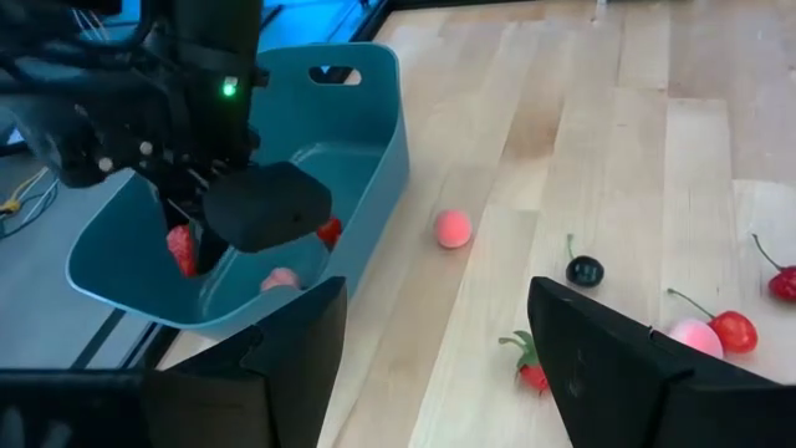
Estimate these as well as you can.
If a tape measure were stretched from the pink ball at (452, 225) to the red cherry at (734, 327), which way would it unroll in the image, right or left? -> right
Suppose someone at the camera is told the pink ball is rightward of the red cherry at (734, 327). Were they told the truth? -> no
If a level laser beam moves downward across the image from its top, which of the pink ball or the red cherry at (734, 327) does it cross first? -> the pink ball
